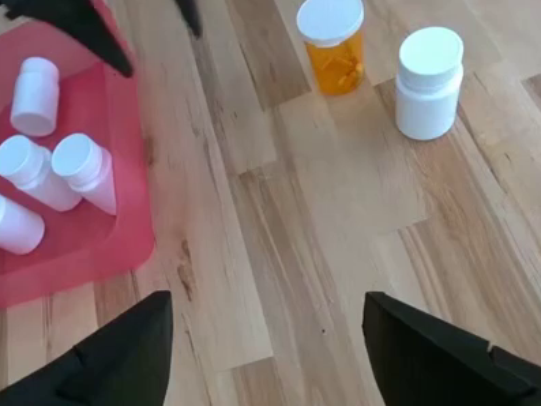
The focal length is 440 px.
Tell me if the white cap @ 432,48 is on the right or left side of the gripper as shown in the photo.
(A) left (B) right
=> B
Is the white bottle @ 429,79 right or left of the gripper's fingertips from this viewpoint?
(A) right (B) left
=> A
